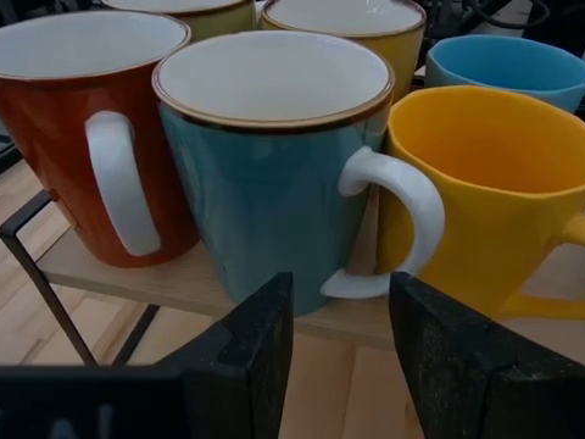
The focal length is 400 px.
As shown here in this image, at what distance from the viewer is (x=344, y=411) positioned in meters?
0.305

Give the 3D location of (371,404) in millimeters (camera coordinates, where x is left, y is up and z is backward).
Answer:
(-62, -147, -308)

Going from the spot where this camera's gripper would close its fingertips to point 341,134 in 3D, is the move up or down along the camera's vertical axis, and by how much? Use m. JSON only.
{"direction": "up", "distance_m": 0.048}

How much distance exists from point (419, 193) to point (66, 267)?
0.208 m

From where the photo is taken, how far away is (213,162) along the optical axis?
139mm

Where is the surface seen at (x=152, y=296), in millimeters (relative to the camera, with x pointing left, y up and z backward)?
(79, -44, -225)

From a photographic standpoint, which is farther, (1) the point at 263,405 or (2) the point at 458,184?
(2) the point at 458,184

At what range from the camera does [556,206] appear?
0.129 meters

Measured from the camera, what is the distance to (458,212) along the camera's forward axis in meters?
0.136

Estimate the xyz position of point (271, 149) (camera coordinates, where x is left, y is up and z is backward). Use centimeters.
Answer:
(0.7, 2.3, -12.9)

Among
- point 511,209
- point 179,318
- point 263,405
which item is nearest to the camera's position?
point 263,405

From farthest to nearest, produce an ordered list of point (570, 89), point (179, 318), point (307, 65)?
point (179, 318) → point (570, 89) → point (307, 65)

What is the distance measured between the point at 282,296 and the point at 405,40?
16.8 centimetres

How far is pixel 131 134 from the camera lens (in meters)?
0.158

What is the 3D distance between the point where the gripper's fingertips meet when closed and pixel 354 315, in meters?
0.100

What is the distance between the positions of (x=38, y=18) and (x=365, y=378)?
0.321m

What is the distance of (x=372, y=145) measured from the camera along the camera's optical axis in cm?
14.4

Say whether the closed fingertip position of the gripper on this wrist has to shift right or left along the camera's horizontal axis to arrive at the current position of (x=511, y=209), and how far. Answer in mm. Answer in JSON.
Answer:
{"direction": "right", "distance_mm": 59}

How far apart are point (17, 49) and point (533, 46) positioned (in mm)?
277

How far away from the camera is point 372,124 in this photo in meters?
0.138

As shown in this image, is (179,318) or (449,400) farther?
(179,318)

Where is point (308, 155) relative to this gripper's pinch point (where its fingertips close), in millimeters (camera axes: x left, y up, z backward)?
(9, 41, -24)

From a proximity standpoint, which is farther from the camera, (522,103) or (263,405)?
(522,103)

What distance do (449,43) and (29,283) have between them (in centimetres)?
43.0

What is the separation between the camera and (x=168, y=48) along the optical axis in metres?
0.185

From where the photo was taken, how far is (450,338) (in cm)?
6.8

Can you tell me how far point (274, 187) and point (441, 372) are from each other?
0.284 ft
